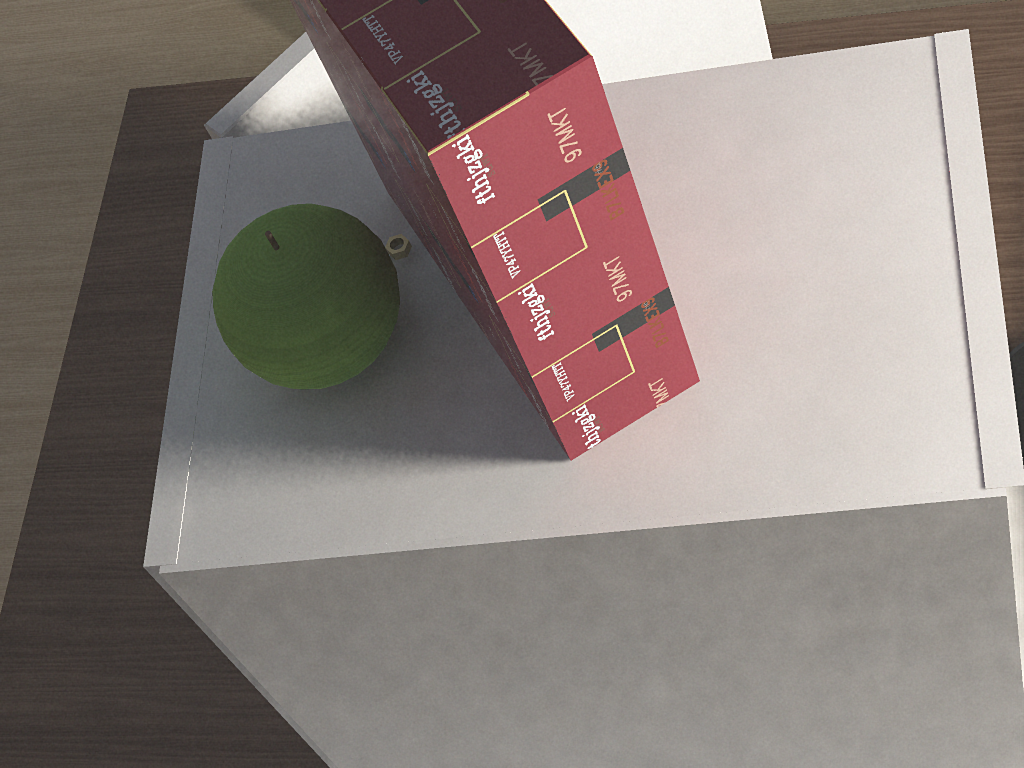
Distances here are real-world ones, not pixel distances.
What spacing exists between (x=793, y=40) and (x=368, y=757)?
0.934 meters

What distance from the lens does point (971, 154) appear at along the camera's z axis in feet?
2.642

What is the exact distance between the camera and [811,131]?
833mm

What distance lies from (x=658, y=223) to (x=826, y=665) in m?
0.211

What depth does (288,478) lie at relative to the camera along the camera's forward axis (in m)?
0.808

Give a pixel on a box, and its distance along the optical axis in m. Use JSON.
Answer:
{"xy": [515, 195], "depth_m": 0.646}

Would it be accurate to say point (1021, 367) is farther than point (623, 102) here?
Yes

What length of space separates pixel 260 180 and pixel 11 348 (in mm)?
1917

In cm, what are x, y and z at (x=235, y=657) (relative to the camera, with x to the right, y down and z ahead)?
(-12.6, 12.4, 88.0)

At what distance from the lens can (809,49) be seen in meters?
1.692

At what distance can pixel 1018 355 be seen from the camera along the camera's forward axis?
4.463 feet

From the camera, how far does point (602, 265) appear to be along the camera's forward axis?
69.6 centimetres

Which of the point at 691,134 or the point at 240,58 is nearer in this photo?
the point at 691,134

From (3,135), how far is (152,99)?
1.172 meters

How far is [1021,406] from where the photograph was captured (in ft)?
4.635

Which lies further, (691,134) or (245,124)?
(245,124)

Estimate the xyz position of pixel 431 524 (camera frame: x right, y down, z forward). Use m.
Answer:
(-0.032, 0.056, 0.779)

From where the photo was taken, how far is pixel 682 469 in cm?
76.3
